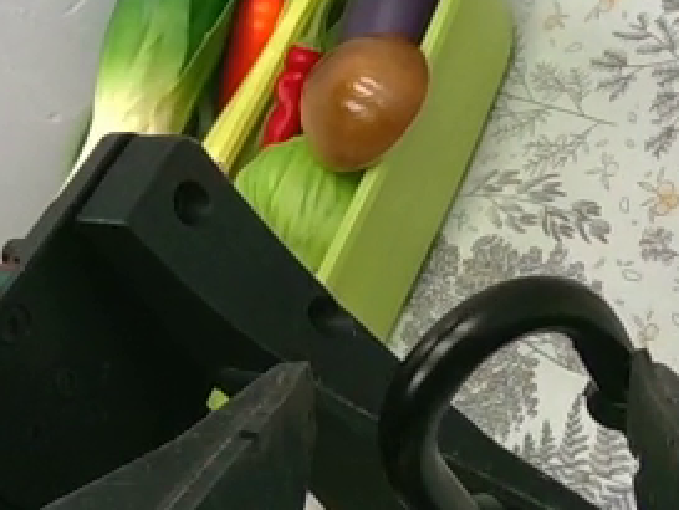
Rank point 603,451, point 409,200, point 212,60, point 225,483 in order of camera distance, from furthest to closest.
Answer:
point 212,60 > point 409,200 > point 603,451 > point 225,483

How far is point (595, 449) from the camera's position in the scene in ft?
1.43

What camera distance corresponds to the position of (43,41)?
68.1 cm

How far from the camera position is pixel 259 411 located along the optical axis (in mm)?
123

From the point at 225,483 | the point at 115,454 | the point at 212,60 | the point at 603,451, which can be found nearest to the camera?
the point at 225,483

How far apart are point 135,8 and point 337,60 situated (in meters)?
0.20

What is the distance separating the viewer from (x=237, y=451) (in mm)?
108

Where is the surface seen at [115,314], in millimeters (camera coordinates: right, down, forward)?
(-37, 10, 171)

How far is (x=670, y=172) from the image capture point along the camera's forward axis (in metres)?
0.46

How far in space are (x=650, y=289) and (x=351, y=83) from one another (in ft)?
0.58

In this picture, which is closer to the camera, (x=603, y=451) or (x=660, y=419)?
(x=660, y=419)

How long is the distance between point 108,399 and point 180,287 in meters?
0.02

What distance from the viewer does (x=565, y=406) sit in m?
0.46

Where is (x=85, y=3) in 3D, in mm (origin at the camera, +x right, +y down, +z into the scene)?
(-167, -168, 685)

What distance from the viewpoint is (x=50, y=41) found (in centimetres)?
68.4

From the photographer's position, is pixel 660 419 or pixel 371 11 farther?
pixel 371 11

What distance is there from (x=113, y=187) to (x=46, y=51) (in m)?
0.56

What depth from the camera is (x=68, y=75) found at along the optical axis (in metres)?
0.70

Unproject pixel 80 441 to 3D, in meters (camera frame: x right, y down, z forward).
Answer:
(-0.041, 0.030, 0.166)

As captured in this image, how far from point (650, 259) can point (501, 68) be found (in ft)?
0.54

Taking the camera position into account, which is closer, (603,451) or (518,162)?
(603,451)

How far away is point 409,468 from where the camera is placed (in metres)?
0.14

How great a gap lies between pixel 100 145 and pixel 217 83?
1.635ft
